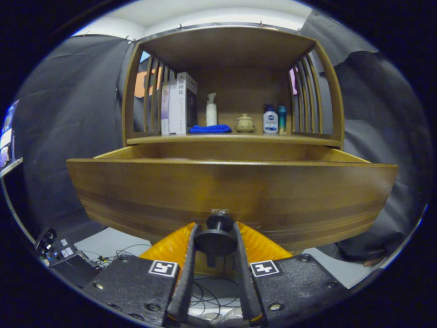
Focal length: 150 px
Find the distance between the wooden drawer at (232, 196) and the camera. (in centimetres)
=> 12.7 cm
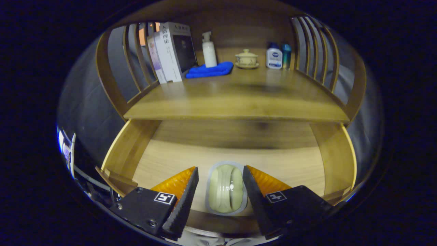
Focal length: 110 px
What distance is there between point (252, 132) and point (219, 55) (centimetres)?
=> 36.1 cm
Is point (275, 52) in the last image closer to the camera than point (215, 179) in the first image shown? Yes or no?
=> no
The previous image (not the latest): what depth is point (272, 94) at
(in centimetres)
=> 55.2 cm
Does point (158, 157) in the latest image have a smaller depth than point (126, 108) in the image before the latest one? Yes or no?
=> yes
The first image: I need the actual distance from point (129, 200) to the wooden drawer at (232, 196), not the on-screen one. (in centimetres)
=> 11.2 cm
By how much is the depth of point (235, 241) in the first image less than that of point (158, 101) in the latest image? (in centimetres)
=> 12.1 cm
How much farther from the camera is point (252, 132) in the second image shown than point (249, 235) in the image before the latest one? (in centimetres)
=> 16.3 cm
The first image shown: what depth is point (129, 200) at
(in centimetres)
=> 13.6 cm
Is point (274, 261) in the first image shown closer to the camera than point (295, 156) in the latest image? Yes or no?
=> yes
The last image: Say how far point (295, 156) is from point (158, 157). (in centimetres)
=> 33.7 cm
